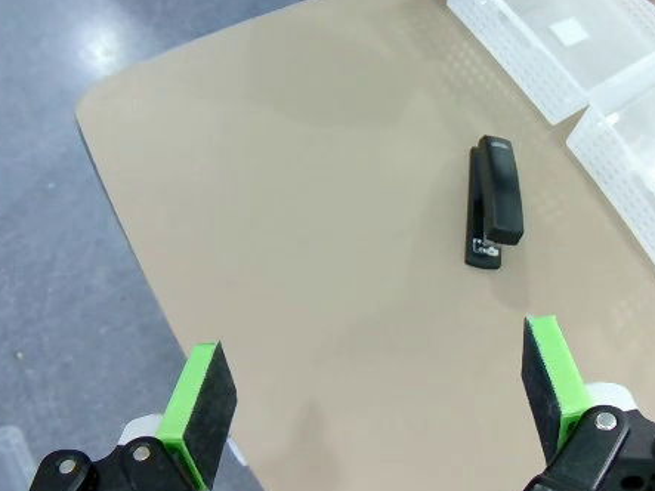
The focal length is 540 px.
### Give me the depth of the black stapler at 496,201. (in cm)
It's roughly 42.6 cm from the lens.

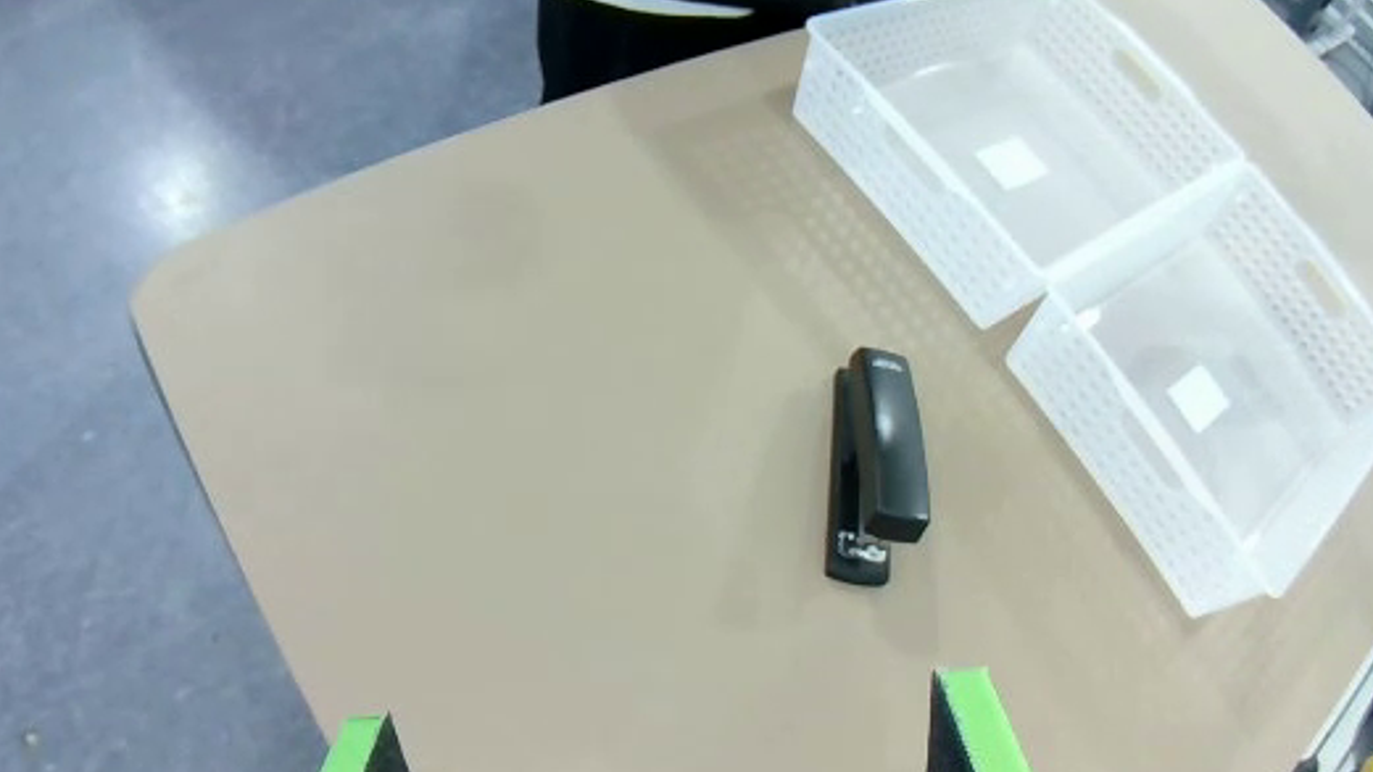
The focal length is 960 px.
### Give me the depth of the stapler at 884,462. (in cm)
It's roughly 42.8 cm from the lens.

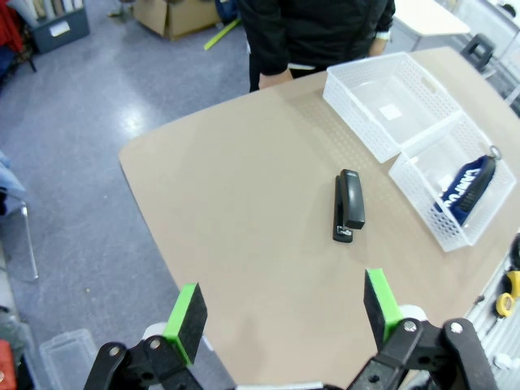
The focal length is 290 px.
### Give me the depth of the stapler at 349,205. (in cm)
It's roughly 42.7 cm from the lens.

